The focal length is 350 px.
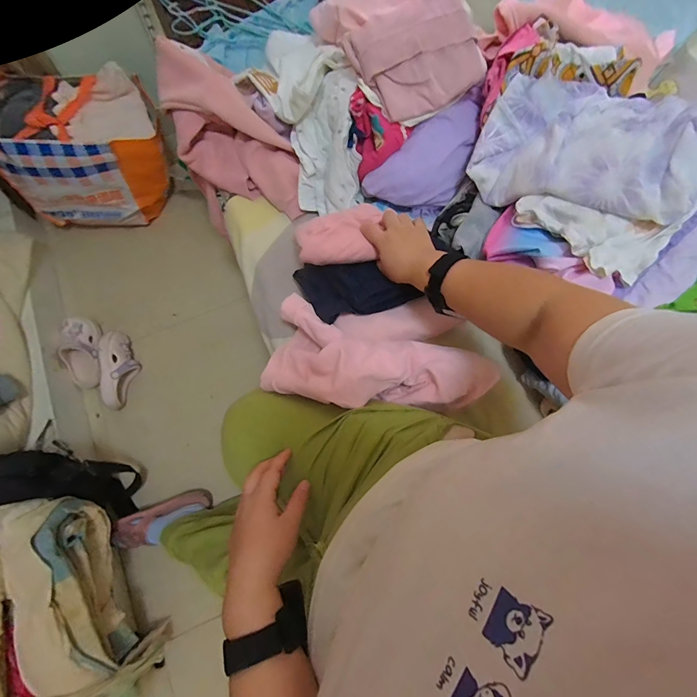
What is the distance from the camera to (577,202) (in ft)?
1.49

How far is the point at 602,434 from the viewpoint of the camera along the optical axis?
187mm

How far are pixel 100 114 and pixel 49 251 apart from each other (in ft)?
1.57

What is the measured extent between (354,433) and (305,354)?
0.17 meters

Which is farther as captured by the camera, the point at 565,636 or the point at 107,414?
the point at 107,414

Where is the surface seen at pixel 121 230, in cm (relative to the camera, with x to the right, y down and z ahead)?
(-78.3, -40.8, 121.0)

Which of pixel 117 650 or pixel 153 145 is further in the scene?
pixel 153 145

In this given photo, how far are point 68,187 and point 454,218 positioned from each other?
1064 millimetres

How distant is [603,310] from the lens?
0.30 m

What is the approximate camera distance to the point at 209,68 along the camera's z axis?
2.120 ft

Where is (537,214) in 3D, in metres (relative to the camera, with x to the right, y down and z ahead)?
(0.258, -0.183, 0.478)

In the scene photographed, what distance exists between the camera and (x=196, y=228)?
4.121 ft

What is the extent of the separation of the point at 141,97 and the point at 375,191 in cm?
81.6

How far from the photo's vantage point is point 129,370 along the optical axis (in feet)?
3.34

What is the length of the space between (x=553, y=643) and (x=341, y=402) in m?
0.33

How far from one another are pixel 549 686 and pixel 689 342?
0.18m

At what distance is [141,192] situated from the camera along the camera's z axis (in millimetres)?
1060

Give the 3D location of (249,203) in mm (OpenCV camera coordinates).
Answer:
(-200, -292, 705)

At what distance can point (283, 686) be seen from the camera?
296 mm

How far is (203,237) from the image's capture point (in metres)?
1.27

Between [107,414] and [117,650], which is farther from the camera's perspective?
[107,414]

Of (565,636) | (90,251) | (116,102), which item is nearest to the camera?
(565,636)

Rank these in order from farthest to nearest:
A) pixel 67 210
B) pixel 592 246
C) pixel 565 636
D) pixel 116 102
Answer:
pixel 67 210
pixel 116 102
pixel 592 246
pixel 565 636
